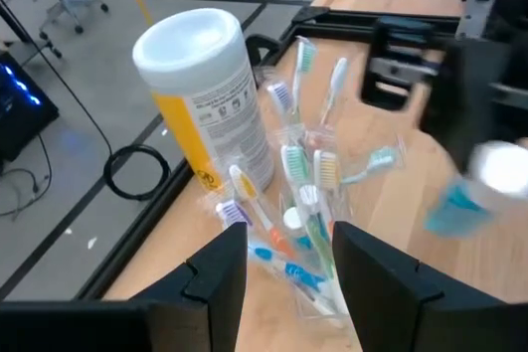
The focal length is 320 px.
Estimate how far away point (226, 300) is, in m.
0.07
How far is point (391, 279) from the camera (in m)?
0.07
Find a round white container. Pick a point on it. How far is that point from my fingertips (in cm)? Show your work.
Where the fingertips would meet: at (288, 232), depth ≈ 11.0 cm
Round white container: at (190, 58), depth ≈ 27.3 cm
Forward = object depth - fingertip depth = 27.3 - 11.0 = 16.3 cm
Right of the fingertips ≈ -6.8 cm
Down from the fingertips ≈ -11.9 cm
Total distance = sqrt(forward^2 + right^2 + down^2) = sqrt(16.3^2 + (-6.8)^2 + (-11.9)^2) = 21.3 cm
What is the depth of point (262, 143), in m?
0.38
